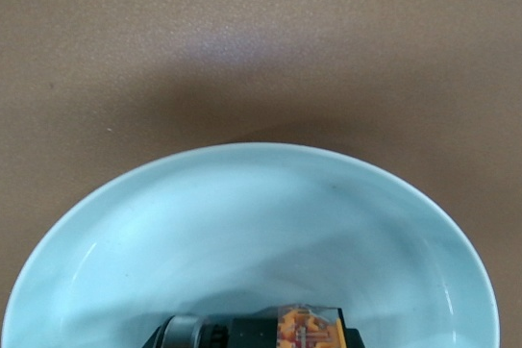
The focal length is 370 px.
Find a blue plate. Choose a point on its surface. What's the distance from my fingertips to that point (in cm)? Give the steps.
Where the fingertips would meet: pixel (260, 344), depth ≈ 16.4 cm
Blue plate: pixel (238, 227), depth ≈ 13.8 cm
Ahead = object depth − fingertip depth = 13.8 − 16.4 = -2.6 cm
Right of the fingertips ≈ -0.6 cm
Down from the fingertips ≈ -5.3 cm
Total distance = √(ahead² + right² + down²) = √((-2.6)² + (-0.6)² + (-5.3)²) = 5.9 cm
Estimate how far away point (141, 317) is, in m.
0.146
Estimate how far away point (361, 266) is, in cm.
14.8
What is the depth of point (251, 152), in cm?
12.0
